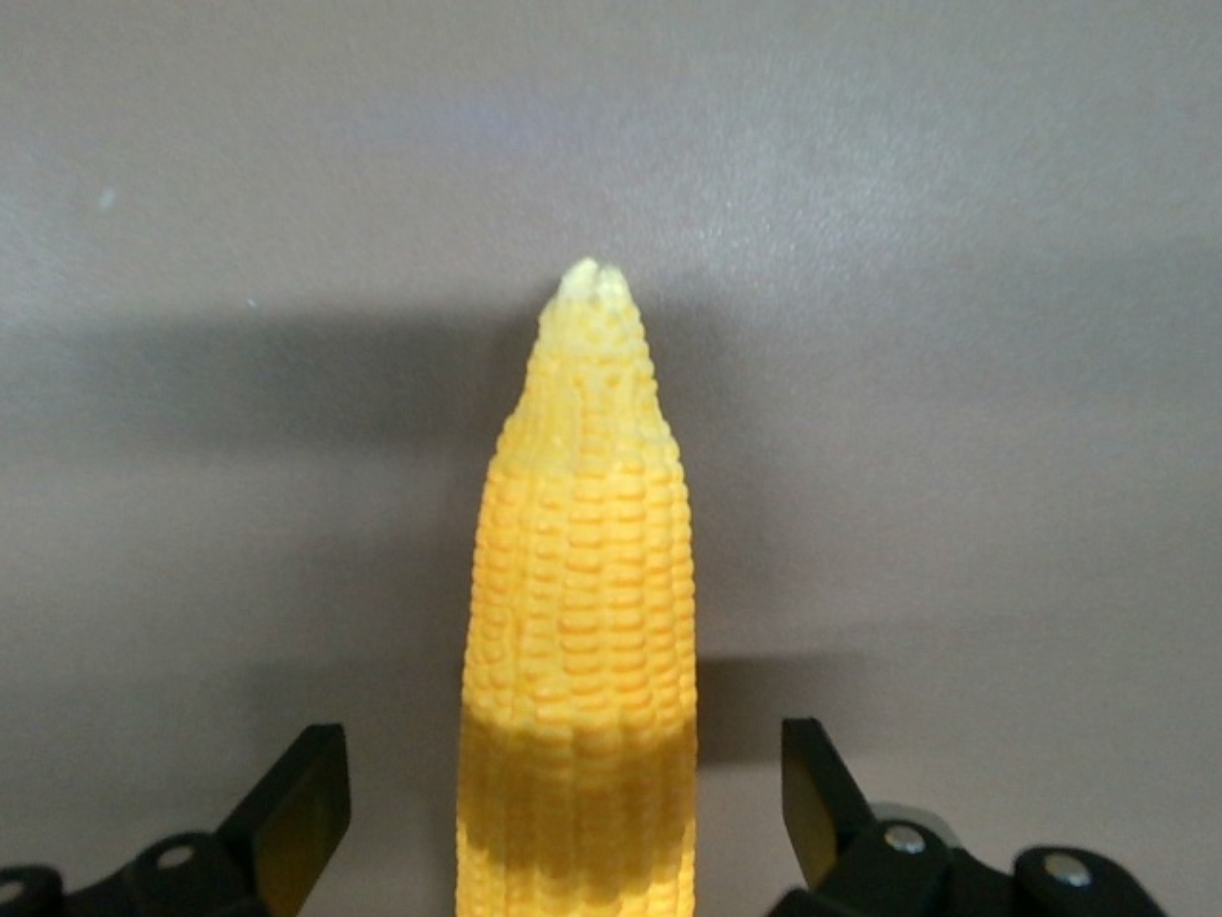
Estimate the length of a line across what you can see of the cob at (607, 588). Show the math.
Actual span: about 4.1 cm
Opposite edges: (473, 587), (694, 590)
Apparent span = sqrt((694 - 473)^2 + (590 - 587)^2) = 221 px
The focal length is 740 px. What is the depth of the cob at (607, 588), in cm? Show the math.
Depth = focal length * actual span / apparent span = 740 * 4.1 / 221 = 13.7 cm
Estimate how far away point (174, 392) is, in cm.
15.5
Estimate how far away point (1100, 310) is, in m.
0.153
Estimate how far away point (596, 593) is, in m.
0.129
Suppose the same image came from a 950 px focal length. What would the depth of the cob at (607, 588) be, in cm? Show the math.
Depth = focal length * actual span / apparent span = 950 * 4.1 / 221 = 17.6 cm
